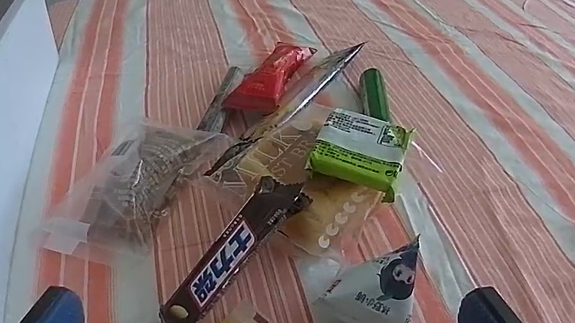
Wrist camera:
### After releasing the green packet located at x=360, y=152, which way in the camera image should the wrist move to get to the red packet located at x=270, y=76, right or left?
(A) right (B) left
(B) left

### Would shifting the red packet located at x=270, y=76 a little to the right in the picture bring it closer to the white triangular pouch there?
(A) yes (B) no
(A) yes

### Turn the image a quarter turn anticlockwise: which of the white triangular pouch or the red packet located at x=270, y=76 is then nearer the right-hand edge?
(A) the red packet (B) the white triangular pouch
(B) the white triangular pouch

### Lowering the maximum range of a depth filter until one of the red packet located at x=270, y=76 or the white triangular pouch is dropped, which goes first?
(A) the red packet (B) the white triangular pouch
(A) the red packet

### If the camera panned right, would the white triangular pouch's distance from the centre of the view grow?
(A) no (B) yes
(A) no

